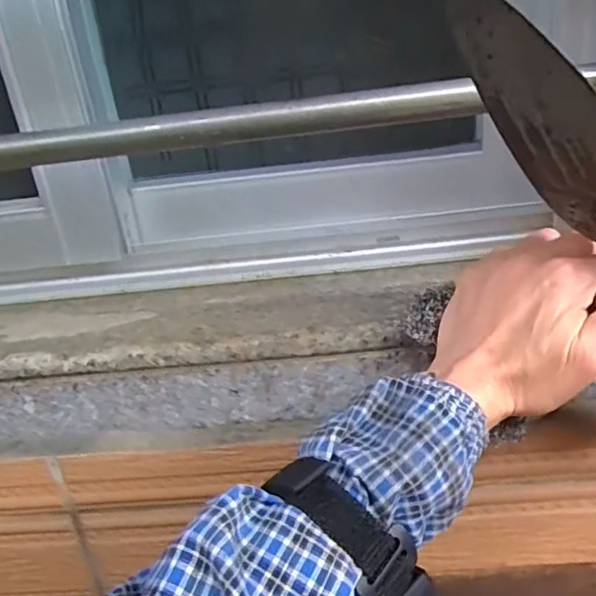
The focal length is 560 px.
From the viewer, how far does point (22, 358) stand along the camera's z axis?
37.0 cm

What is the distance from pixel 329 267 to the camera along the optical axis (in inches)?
17.82

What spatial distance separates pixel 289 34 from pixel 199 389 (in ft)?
0.998

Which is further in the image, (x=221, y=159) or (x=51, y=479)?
(x=221, y=159)

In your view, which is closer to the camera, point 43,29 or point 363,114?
point 363,114

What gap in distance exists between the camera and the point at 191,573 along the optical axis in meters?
0.205

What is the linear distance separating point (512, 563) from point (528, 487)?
0.222 feet

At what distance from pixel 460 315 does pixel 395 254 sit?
13.7cm

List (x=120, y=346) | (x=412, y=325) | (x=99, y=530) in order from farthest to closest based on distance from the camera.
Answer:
(x=99, y=530) → (x=120, y=346) → (x=412, y=325)

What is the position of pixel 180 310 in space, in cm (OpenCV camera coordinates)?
(-8.6, 1.0, 41.8)

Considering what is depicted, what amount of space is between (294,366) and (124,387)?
0.112m

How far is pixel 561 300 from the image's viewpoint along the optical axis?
27.2 cm

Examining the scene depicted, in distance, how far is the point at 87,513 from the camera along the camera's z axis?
1.307 ft

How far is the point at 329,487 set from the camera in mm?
237

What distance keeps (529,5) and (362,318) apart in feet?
0.936

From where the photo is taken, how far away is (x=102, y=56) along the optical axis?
1.556ft

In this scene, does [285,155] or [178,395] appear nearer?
[178,395]

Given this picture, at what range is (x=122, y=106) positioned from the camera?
1.635 ft

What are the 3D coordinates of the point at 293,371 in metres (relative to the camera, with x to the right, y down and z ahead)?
(-0.003, 0.047, 0.360)

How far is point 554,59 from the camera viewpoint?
8.75 inches

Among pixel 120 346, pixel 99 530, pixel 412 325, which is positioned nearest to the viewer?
pixel 412 325

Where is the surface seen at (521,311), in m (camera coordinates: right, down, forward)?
(0.113, 0.007, 0.283)

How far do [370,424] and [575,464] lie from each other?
0.185m
